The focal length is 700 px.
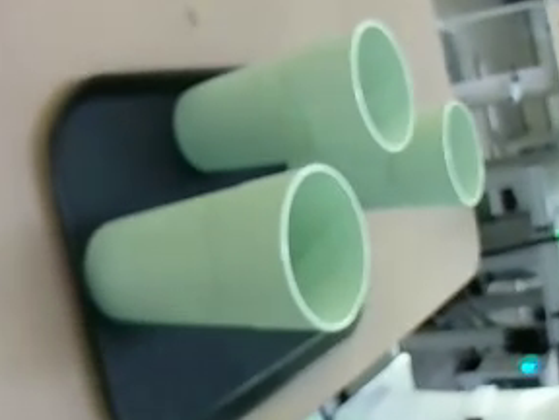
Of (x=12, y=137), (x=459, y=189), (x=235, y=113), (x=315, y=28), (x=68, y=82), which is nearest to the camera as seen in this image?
(x=12, y=137)

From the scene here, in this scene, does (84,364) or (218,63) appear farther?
(218,63)

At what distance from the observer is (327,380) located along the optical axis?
0.650m

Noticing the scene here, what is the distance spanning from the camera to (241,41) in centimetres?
60.6

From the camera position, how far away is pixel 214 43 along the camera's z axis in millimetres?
575

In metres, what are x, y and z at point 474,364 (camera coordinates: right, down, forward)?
(0.855, 0.678, 2.990)

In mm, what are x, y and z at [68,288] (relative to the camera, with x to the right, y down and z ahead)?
(-131, 49, 426)

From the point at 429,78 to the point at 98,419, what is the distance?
70.7 cm

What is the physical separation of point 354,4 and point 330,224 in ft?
1.543

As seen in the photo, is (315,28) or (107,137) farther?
(315,28)

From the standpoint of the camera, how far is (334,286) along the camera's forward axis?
40.2cm

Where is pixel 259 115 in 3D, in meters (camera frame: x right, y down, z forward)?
(-0.014, -0.063, 0.471)

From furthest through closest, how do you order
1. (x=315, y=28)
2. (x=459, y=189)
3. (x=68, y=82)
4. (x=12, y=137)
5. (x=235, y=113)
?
(x=315, y=28) → (x=459, y=189) → (x=235, y=113) → (x=68, y=82) → (x=12, y=137)

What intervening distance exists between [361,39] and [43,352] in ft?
0.943

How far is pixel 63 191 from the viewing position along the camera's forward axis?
0.423 meters

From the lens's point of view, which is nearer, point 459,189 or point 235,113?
point 235,113

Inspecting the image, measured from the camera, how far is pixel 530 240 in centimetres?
220.0

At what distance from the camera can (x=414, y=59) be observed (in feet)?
3.070

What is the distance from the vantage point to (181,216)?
389mm

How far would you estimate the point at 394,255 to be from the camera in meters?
0.806

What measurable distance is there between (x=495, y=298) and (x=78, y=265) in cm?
260.9

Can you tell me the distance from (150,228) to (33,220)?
0.074m

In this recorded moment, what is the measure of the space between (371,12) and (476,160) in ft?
1.023
